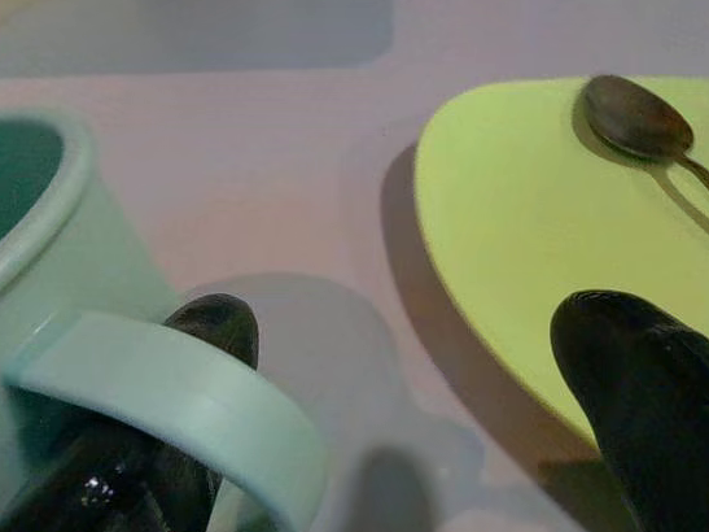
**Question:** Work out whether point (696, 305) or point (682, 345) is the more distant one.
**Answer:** I'd go with point (696, 305).

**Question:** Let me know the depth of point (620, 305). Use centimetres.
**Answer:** 8cm or so.

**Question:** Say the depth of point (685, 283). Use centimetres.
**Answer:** Depth: 17cm.

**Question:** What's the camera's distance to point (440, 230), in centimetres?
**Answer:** It's roughly 18cm from the lens.

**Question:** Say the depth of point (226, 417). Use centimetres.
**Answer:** I'd say 6cm.

